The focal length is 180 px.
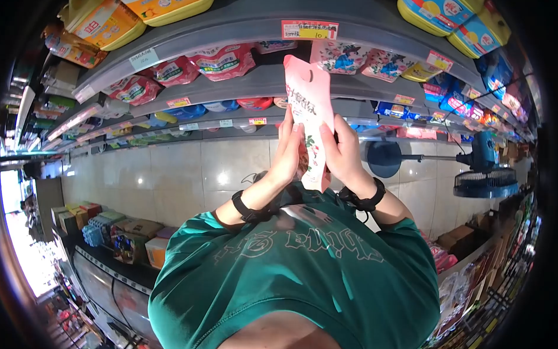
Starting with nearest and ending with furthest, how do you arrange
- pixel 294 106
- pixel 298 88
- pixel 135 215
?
pixel 298 88 < pixel 294 106 < pixel 135 215

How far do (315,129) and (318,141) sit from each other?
2.3 centimetres

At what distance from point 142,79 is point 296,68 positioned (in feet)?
1.54

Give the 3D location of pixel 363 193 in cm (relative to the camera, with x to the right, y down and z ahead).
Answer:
(15.4, 3.5, 30.8)

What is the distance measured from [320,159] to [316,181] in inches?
2.47

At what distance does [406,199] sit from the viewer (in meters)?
1.43

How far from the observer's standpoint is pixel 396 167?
1398mm

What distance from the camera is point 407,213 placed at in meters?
0.32

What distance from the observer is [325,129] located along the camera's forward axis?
0.949 feet

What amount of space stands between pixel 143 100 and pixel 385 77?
84.7 centimetres

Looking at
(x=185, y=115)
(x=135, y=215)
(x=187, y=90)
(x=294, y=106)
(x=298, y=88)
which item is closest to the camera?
(x=298, y=88)

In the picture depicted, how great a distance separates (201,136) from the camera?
1.29 m

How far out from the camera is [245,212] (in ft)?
1.20

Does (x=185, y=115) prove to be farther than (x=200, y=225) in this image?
Yes

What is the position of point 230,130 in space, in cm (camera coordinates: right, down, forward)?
(-35.4, -32.2, 129.2)

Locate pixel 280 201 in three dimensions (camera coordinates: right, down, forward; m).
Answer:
(0.003, 0.075, 0.514)

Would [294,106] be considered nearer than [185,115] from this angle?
Yes

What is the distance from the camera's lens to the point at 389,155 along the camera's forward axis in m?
1.38

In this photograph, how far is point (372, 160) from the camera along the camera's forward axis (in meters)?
1.39

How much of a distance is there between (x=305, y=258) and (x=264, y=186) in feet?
0.55

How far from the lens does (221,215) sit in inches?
14.27

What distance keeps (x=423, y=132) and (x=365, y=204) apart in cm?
141.9
